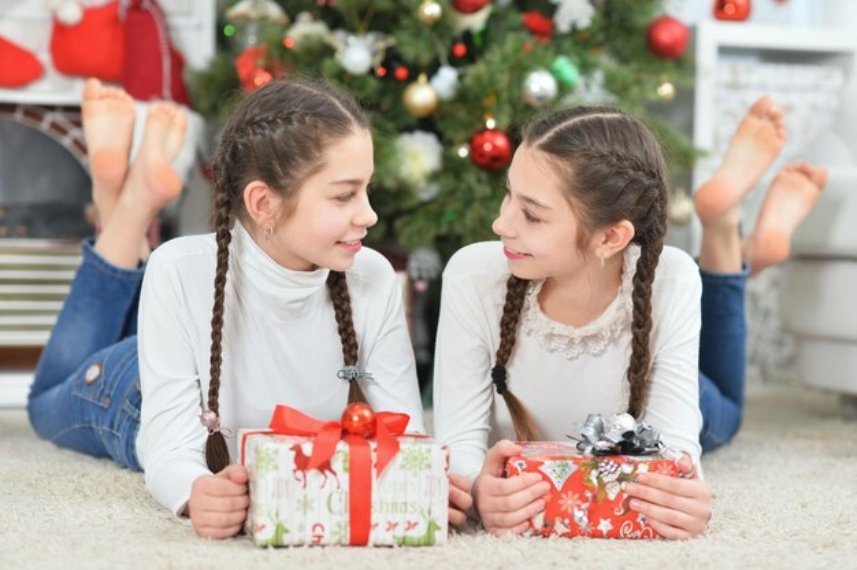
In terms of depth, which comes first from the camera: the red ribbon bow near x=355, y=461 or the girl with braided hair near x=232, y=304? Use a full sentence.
Measured from the camera, the closer of the red ribbon bow near x=355, y=461 and the girl with braided hair near x=232, y=304 is the red ribbon bow.
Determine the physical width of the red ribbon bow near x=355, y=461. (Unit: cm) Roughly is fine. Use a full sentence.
To grasp the red ribbon bow near x=355, y=461, the gripper must open about 12 cm.
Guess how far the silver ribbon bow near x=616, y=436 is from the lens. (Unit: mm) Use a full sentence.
The camera is separated from the silver ribbon bow near x=616, y=436 by 1940 mm.
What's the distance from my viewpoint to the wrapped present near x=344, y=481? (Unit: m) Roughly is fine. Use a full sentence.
From the lens, the wrapped present near x=344, y=481 is about 1.85 m away.
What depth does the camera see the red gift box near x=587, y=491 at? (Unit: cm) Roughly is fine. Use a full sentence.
The red gift box near x=587, y=491 sits 193 cm from the camera.
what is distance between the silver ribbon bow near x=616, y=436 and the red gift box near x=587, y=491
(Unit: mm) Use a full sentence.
The real-world distance between the silver ribbon bow near x=616, y=436 and the red gift box near x=587, y=491 is approximately 66 mm.
